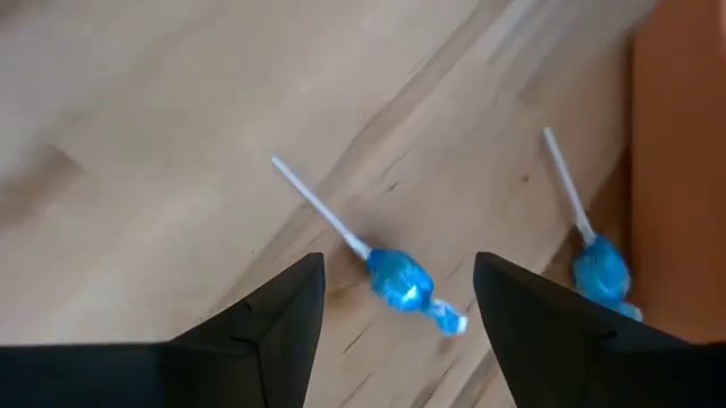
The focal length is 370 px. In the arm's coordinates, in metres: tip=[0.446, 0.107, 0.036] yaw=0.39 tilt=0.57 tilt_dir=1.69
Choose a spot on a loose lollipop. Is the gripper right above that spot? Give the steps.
Loose lollipop: at (397, 278)
Where the gripper would land: (387, 268)
Error right in the image ~ 0.003 m
Error up in the image ~ -0.003 m
Image right, in the arm's axes = (cos(yaw), sin(yaw)) = (cos(0.39), sin(0.39)) = (0.925, 0.380)
Image up, in the arm's axes = (-sin(yaw), cos(yaw)) = (-0.380, 0.925)
Move = error right * image right + error up * image up = 0.003 * (0.925, 0.380) + (-0.003) * (-0.380, 0.925) = (0.004, -0.002) m
Goal = tip + move = (0.446, 0.107) + (0.004, -0.002) = (0.450, 0.105) m
Distance to move = sqrt(0.004**2 + (-0.002)**2) = 0.004 m
Lined up (within 0.02 m)? 0.004 < 0.02, so yes
